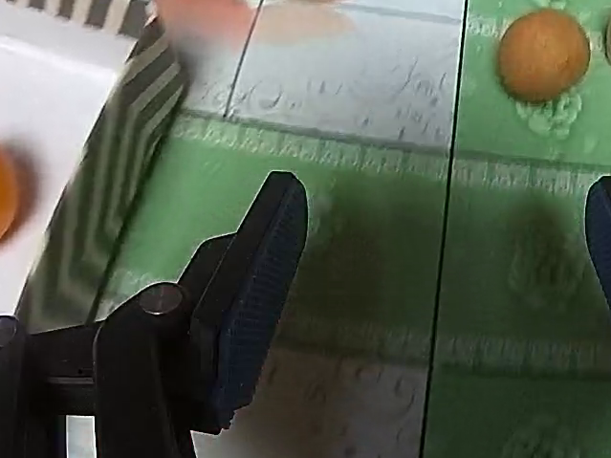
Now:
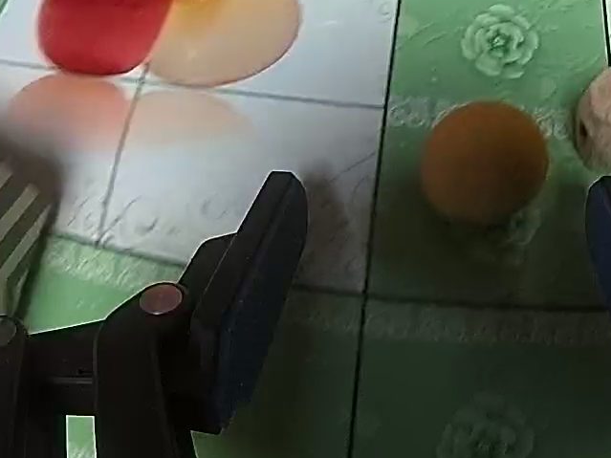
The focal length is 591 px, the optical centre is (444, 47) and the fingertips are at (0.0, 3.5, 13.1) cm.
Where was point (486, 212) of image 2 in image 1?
[547, 85]
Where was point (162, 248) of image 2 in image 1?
[284, 118]
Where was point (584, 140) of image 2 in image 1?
out of view
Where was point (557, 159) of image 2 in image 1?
[593, 64]
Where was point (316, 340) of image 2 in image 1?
[411, 188]
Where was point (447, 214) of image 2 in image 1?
[514, 93]
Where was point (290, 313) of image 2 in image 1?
[390, 171]
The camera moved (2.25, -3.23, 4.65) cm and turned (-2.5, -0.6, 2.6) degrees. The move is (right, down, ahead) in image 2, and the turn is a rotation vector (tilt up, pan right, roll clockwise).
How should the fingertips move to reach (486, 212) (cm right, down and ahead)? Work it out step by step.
In image 1: (547, 85)
Lens distortion: small
With the camera's turn undone = (547, 85) rotated by (2.5, 0.6, -2.6) degrees = (554, 54)
Parallax in y = 54 - 212 = -158 px
Pixels from centre = 54 - 47 = 7 px
Depth = (focal length · move down - pixels from centre · move ahead) / parallax = (591 · (-3.23) - 7 · 4.65) / (-158) = (-1908.93 - 32.55) / (-158) = -1941.48 / (-158) = 12.3 cm
Right of the camera = (x - centre x) · depth / focal length = (486 - 444) · 12.3 / 591 = 0.9 cm
Down from the camera = (y - centre y) · depth / focal length = (212 - 47) · 12.3 / 591 = 3.4 cm
Offset = (right, down, depth) - fingertips = (0.9, 3.4, 12.3) - (0.0, 3.5, 13.1) = (0.9, -0.1, -0.8) cm
Would the fingertips close on that exact spot? yes
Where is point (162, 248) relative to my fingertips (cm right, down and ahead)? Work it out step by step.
In image 1: (284, 118)
Lens distortion: too large to triangulate
Depth by eye ≈ 12.3 cm
Right of the camera ≈ -6.7 cm
Down from the camera ≈ 4.8 cm
Offset = (right, down, depth) - fingertips = (-6.7, 4.8, 12.3) - (0.0, 3.5, 13.1) = (-6.7, 1.3, -0.8) cm
Would the fingertips close on that exact spot? no
